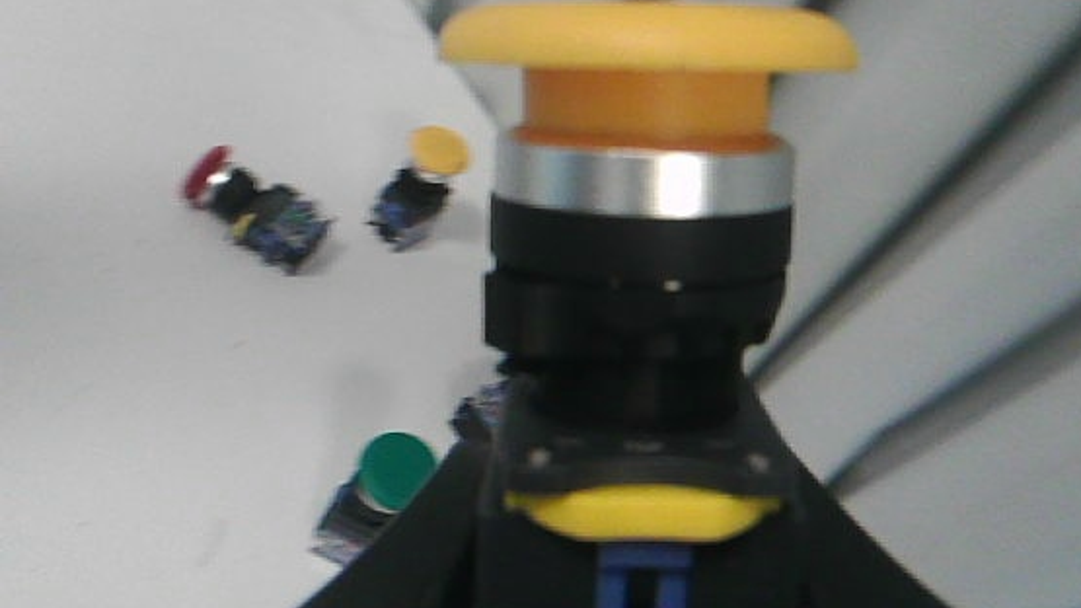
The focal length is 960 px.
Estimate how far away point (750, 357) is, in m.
0.618
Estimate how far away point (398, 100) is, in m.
0.695
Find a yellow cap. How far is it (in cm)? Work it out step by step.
Pixel: (439, 151)
Endpoints: (411, 150), (468, 150)
Span in pixels = 468 - 411 = 57 px
Actual span ≈ 3.4 cm
Depth = focal length × actual span / span in pixels = 960 × 3.4 / 57 = 57.3 cm
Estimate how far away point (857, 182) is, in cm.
50.9
